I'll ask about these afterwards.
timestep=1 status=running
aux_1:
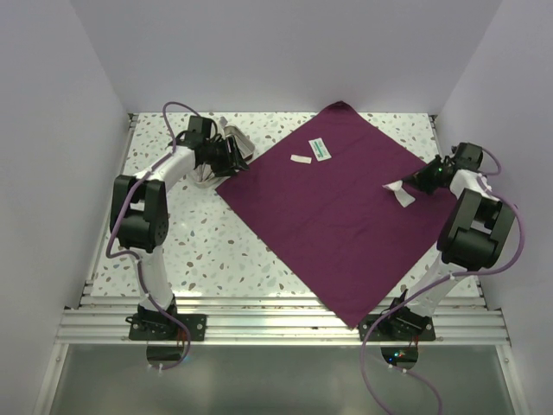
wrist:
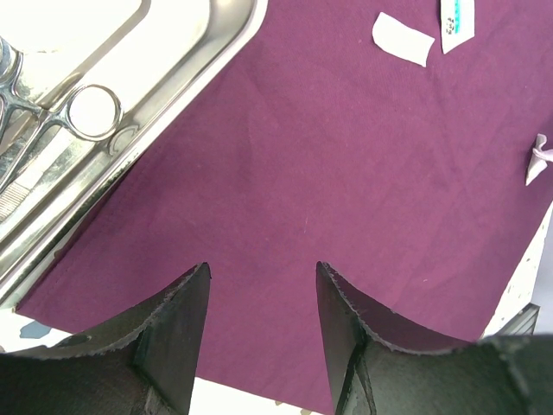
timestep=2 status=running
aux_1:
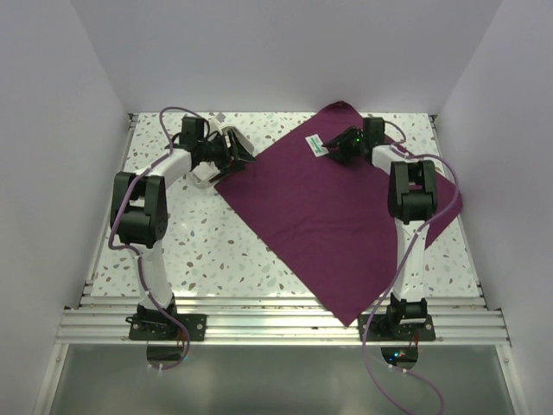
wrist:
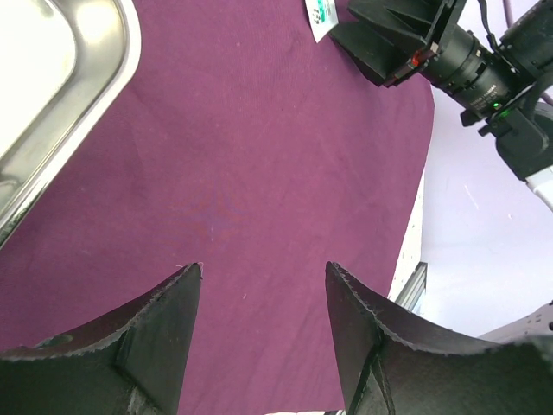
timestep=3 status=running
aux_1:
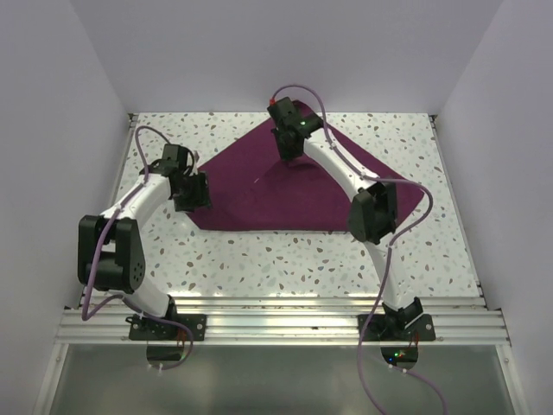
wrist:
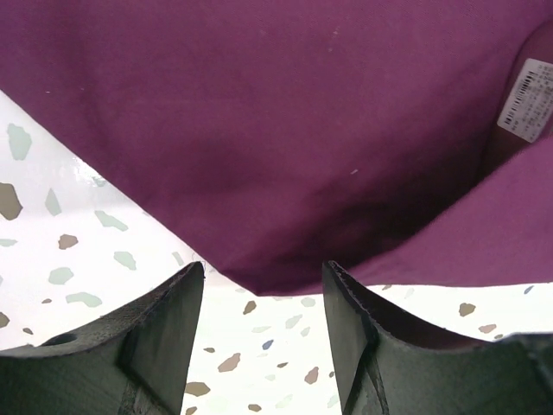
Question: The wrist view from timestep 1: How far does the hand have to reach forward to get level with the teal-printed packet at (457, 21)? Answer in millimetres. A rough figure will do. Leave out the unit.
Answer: 247

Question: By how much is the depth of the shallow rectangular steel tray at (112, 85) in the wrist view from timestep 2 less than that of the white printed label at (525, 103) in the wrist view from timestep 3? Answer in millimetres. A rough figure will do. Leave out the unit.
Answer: 48

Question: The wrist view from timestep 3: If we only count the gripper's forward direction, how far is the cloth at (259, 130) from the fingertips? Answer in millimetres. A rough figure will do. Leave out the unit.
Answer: 71

